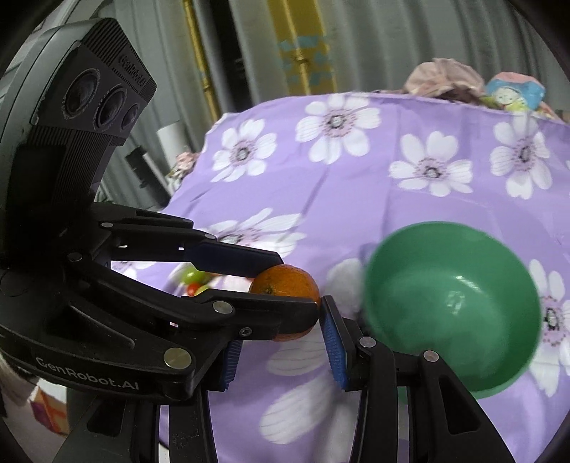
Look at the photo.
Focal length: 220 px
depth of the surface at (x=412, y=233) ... 22 cm
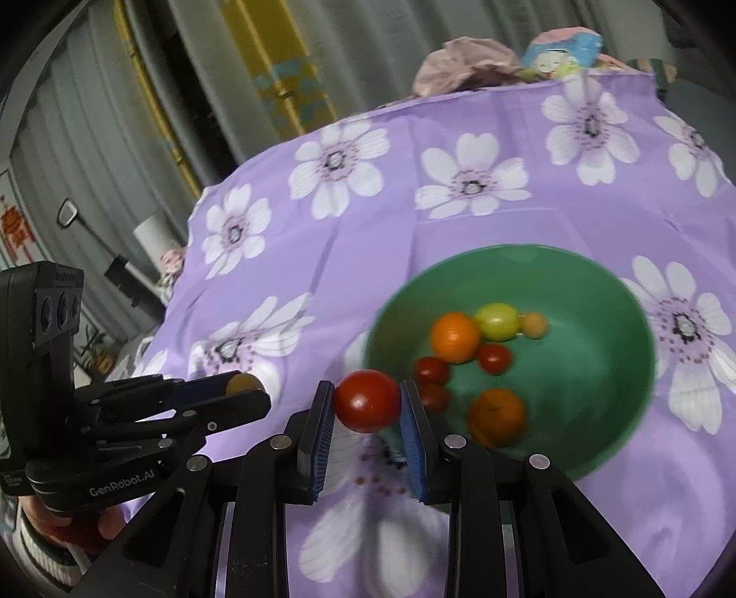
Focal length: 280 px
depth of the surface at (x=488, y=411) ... 16 cm
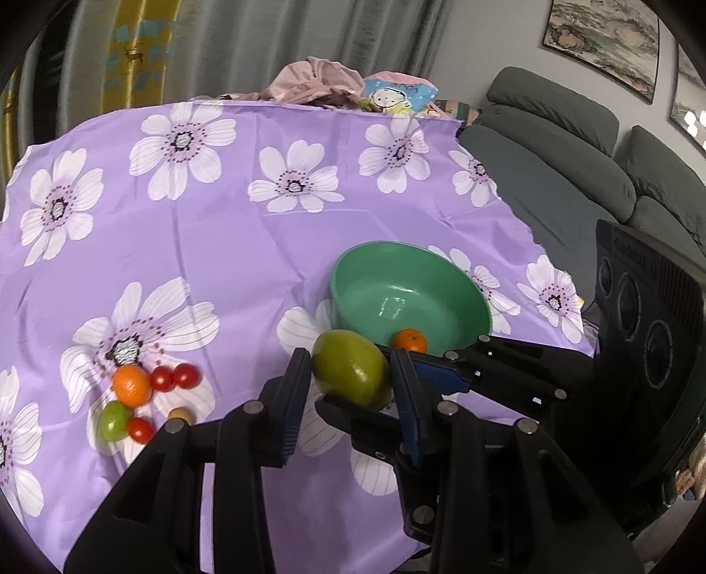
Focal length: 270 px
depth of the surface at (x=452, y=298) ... 37 cm
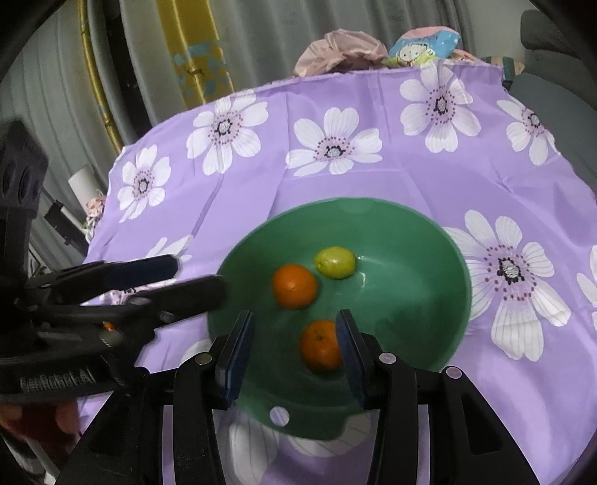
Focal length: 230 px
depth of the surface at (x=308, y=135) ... 51 cm
